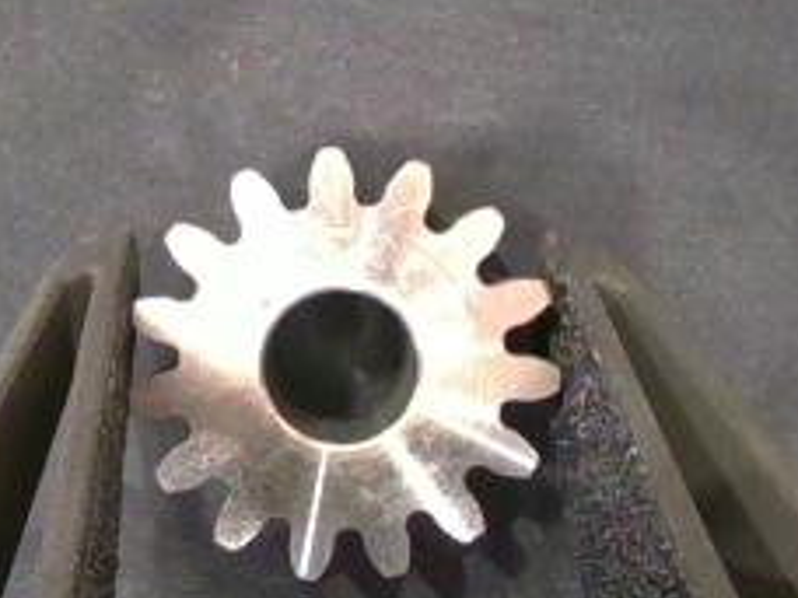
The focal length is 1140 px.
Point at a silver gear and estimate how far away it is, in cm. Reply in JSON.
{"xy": [344, 435], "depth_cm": 11.7}
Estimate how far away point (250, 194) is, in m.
0.12
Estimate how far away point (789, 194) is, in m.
0.13
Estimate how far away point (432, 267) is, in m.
0.12
